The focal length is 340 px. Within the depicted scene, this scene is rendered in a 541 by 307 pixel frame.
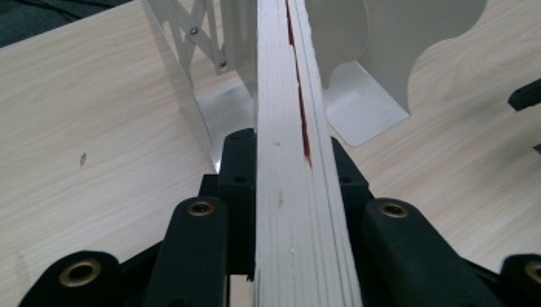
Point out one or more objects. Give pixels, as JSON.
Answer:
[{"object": "divider", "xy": [190, 73]}]

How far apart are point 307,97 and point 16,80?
1.469 ft

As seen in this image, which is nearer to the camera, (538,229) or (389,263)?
(389,263)

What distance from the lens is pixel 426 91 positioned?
0.404m

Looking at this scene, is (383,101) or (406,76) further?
(383,101)

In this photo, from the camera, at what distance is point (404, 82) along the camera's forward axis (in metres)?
0.369

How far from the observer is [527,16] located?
1.551 feet

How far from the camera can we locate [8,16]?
1319 mm

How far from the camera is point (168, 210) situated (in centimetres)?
32.4

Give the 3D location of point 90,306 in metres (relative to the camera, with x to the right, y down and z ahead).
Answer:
(-0.029, 0.025, 0.053)

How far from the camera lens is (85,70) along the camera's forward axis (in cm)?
40.3

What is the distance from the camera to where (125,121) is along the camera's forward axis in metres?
0.370

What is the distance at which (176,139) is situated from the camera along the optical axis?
361mm

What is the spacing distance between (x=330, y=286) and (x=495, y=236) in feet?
1.088

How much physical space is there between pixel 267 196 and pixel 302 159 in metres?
0.014

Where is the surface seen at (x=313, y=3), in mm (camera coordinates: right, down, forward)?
(41, -143, 318)

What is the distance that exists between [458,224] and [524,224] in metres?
0.063

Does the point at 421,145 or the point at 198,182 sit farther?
the point at 421,145
